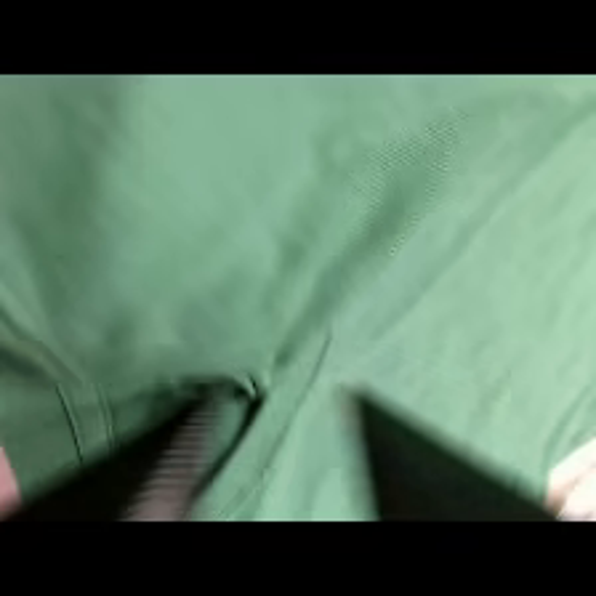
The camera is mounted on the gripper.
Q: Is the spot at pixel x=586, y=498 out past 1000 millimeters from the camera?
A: no
